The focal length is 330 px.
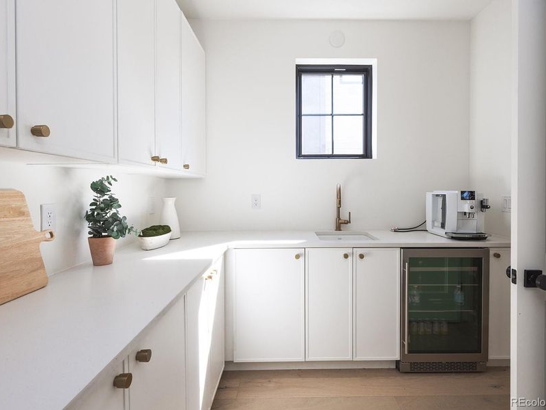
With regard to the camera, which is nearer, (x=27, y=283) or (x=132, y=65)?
(x=27, y=283)

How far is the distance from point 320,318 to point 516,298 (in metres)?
1.18

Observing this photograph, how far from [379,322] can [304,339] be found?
51 centimetres

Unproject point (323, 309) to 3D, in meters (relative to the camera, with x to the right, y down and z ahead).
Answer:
(0.33, 0.69, 2.16)

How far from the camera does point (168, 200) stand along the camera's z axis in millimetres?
2296

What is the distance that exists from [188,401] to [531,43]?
5.96ft

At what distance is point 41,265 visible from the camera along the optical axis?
44.5 inches

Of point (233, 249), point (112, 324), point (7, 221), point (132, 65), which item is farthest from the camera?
point (233, 249)

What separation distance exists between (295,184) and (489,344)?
1741 mm

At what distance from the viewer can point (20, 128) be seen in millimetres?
747

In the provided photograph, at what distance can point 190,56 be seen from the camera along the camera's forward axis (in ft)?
7.17

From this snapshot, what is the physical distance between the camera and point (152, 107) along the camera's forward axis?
5.14ft

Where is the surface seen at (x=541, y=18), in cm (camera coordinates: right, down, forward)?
(93, -64, 115)

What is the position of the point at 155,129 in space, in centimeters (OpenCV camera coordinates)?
(-58, -37, 160)

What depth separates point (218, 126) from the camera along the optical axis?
105 inches

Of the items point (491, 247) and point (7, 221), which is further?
point (491, 247)

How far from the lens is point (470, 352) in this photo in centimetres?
221

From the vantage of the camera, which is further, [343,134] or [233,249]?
[343,134]

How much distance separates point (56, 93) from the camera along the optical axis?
87 centimetres

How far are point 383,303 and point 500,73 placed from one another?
1851mm

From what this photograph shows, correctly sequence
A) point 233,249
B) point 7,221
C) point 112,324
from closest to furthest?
point 112,324 → point 7,221 → point 233,249

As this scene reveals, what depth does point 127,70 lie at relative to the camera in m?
1.30

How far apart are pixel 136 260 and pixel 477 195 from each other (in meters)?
2.27
